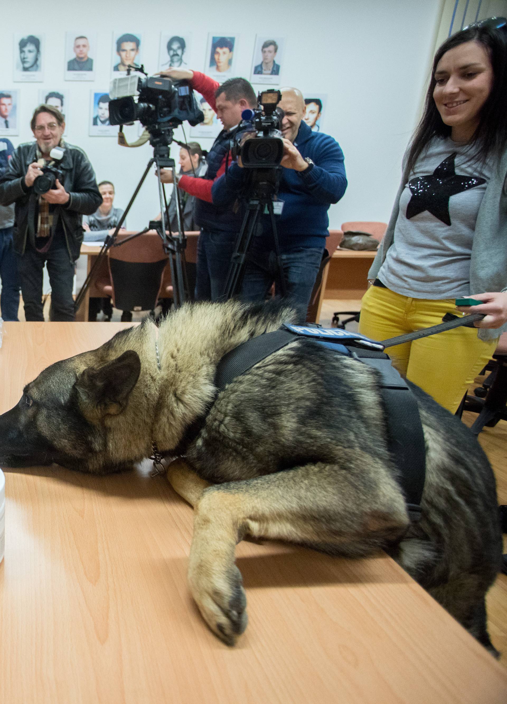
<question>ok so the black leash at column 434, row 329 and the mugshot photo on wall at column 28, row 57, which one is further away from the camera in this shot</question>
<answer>The mugshot photo on wall.</answer>
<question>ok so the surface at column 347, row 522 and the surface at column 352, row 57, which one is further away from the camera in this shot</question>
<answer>The surface at column 352, row 57.</answer>
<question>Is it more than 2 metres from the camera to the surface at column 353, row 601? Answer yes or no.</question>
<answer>No.</answer>
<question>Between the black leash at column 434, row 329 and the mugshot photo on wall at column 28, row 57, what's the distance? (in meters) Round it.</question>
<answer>4.8 metres.</answer>
